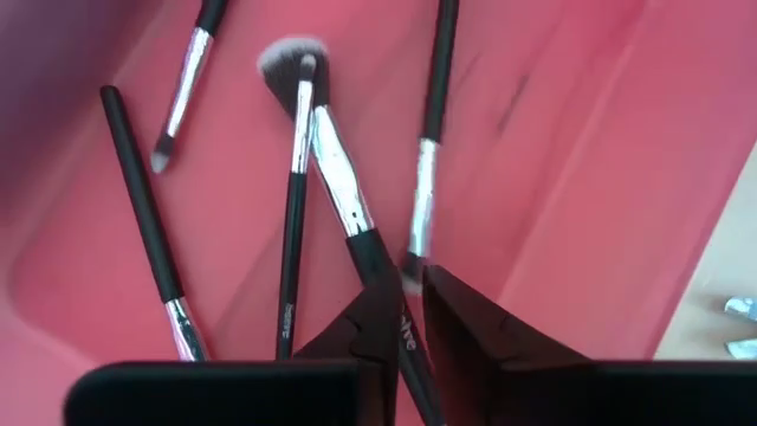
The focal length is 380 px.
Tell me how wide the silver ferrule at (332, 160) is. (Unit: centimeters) 1.2 centimeters.
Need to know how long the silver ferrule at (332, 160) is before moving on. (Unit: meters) 0.047 meters.
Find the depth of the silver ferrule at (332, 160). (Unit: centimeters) 13.9 centimeters.
